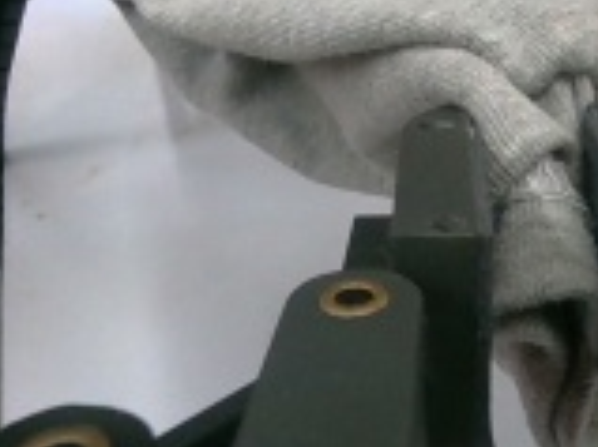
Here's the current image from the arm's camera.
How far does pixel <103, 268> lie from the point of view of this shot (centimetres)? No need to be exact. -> 33 centimetres.
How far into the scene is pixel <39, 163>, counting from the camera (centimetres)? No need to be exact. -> 39 centimetres.
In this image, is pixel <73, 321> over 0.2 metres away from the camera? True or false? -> True.
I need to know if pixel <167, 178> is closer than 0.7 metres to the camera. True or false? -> True.
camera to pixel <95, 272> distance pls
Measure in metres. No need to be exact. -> 0.33 metres.
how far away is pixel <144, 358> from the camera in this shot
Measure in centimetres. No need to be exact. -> 29 centimetres.
